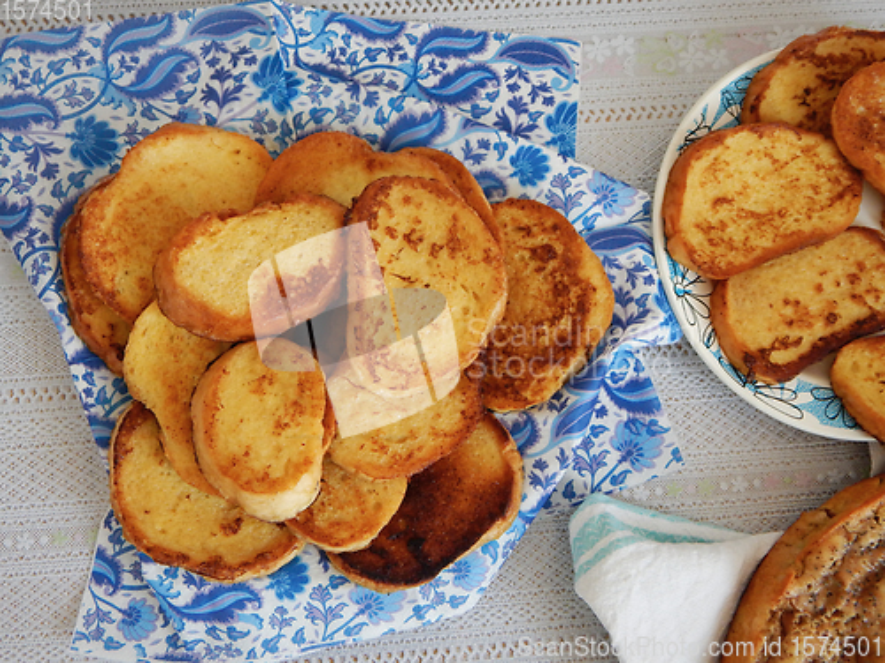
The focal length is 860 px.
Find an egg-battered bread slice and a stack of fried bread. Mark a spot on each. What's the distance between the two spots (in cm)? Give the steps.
Egg-battered bread slice: pixel (544, 306), depth ≈ 49.9 cm
Stack of fried bread: pixel (317, 347), depth ≈ 45.5 cm
Difference in the image plane ≈ 12.6 cm
Depth difference = 49.9 - 45.5 = 4.4 cm
Total distance = √(difference in the image plane² + depth difference²) = √(12.6² + 4.4²) = 13.3 cm
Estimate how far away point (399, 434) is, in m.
0.473
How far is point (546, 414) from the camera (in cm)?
50.8
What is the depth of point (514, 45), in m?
0.536
